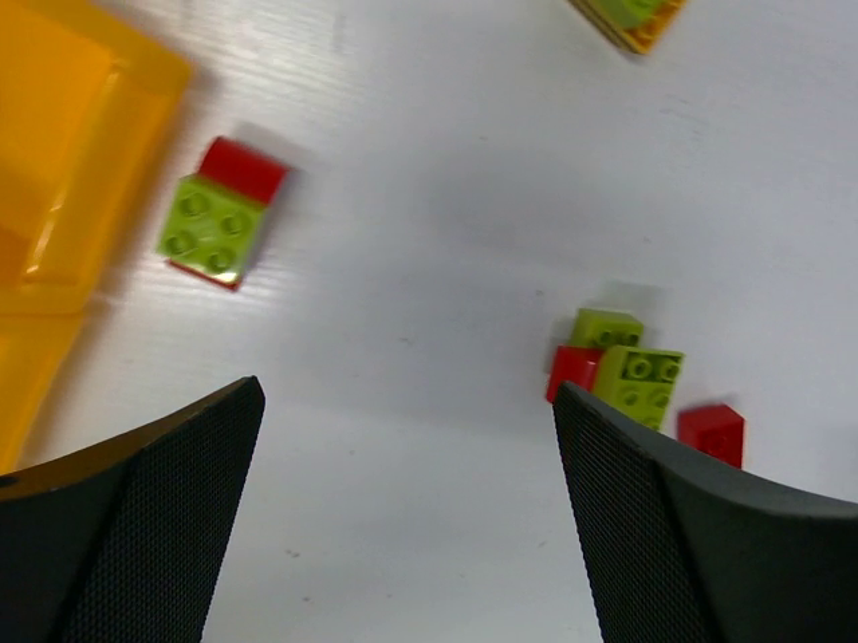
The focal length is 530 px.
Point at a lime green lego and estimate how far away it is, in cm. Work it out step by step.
Pixel: (599, 328)
Endpoints: (575, 326), (641, 334)
Apparent span = √((641 - 575)² + (334 - 326)²) = 66 px
Actual span ≈ 3.5 cm
Distance from the camera = focal length · actual span / apparent span = 530 · 3.5 / 66 = 28.1 cm
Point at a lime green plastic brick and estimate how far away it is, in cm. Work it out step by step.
Pixel: (636, 378)
Endpoints: (600, 367), (671, 393)
Apparent span = √((671 - 600)² + (393 - 367)²) = 76 px
Actual span ≈ 3.6 cm
Distance from the camera = focal length · actual span / apparent span = 530 · 3.6 / 76 = 25.1 cm
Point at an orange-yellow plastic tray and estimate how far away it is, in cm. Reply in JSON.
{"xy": [126, 94], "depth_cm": 19.4}
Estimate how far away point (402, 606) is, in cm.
35.9
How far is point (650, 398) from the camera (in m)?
0.25
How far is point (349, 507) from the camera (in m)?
0.32
